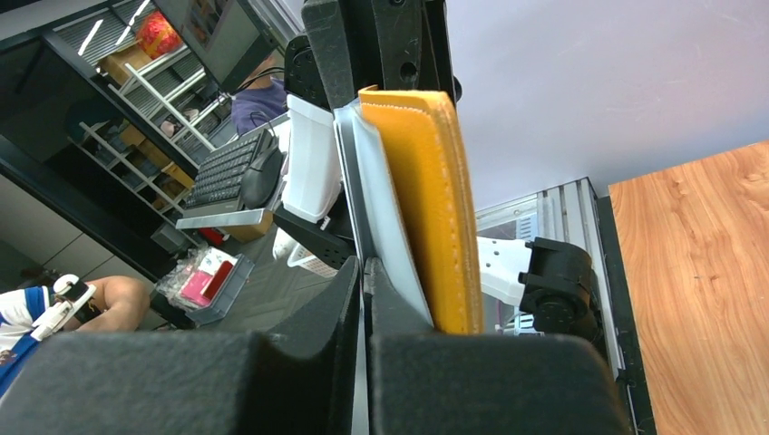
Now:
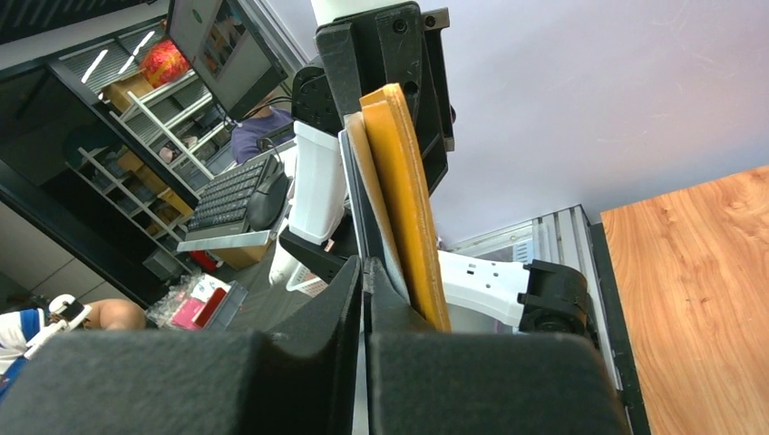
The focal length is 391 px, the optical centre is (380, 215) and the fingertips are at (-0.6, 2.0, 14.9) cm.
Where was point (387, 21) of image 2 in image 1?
out of view
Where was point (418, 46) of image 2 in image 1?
[417, 21]
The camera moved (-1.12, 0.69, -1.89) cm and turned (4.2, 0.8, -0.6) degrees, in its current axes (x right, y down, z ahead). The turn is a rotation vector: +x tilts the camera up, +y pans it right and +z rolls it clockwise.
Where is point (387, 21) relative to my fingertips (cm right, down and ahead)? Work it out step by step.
In image 1: out of view, so can't triangulate
Estimated depth ≈ 20.1 cm
Right of the camera = (x - centre x) * depth / focal length = (387 - 380) * 20.1 / 391 = 0.4 cm
Down from the camera = (y - centre y) * depth / focal length = (21 - 215) * 20.1 / 391 = -10.0 cm
From the fingertips = (right, down, depth) - fingertips = (0.4, -10.0, 20.1) - (-0.6, 2.0, 14.9) = (1.0, -12.0, 5.2) cm
Would closing now pinch that exact spot? no
